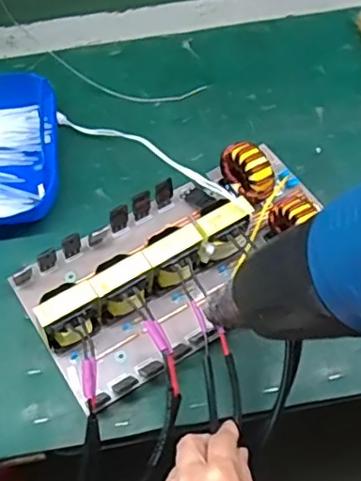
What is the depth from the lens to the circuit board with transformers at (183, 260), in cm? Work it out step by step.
Edges: (46, 349), (309, 190)
True span parallel to the image plane ≈ 24.3 cm
Span in the image = √((309 - 46)² + (349 - 190)²) = 307 px
Focal length ≈ 580 px
Distance from the camera = focal length · true span / span in the image = 580 · 24.3 / 307 = 45.9 cm
